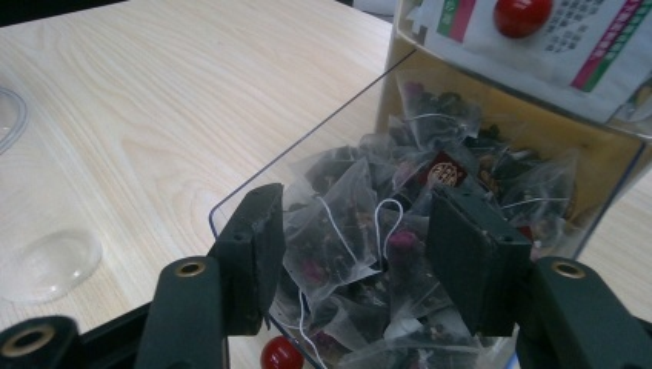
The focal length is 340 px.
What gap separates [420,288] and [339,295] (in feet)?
0.11

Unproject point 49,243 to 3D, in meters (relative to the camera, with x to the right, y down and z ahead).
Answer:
(-0.166, 0.036, 0.199)

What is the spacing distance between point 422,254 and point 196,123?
0.22m

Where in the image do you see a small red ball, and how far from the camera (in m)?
(280, 354), 0.130 m

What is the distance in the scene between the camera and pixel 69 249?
0.20m

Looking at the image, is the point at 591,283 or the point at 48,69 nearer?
the point at 591,283

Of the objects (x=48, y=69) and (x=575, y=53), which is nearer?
(x=575, y=53)

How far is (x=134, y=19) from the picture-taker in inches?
15.96

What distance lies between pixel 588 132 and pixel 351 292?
0.13 m

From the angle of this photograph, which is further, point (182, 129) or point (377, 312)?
point (182, 129)

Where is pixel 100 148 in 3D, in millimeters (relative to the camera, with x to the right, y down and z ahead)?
(-173, -28, 256)

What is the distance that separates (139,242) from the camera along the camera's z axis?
0.20 metres

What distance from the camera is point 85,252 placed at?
0.20 metres

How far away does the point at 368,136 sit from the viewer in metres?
0.19

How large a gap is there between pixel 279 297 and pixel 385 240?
0.05 m

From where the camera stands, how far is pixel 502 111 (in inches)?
7.14

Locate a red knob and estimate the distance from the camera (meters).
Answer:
(520,17), 0.110 meters

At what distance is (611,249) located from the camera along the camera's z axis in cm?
21.5

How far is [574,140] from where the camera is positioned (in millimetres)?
160
